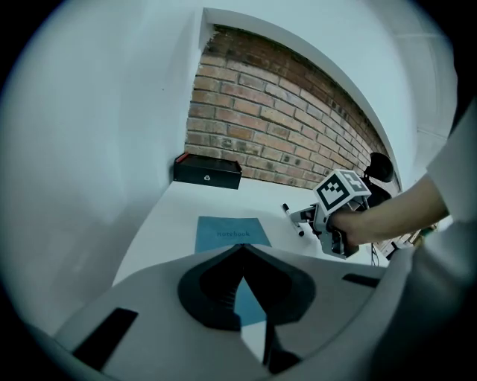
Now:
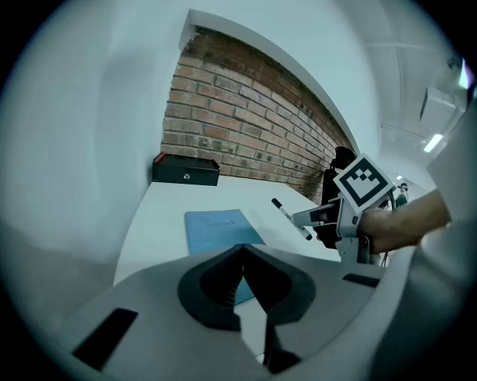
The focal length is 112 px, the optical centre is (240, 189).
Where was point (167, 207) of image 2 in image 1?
[182, 209]
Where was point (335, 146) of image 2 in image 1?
[369, 151]
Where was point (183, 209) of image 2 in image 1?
[198, 213]
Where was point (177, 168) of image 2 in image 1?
[198, 169]
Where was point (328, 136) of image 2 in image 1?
[362, 140]
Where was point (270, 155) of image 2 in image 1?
[298, 158]
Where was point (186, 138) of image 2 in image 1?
[210, 138]
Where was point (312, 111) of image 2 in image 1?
[345, 111]
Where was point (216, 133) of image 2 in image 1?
[240, 134]
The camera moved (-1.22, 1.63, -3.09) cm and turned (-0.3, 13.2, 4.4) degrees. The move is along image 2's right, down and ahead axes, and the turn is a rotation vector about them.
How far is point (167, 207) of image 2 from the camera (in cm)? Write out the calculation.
Match in image 1: (182, 209)
Lens distortion: too large to triangulate
Estimated depth ~ 25.7 cm
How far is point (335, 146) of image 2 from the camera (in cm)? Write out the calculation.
Match in image 1: (369, 151)
Lens distortion: too large to triangulate
Estimated depth ~ 95.6 cm
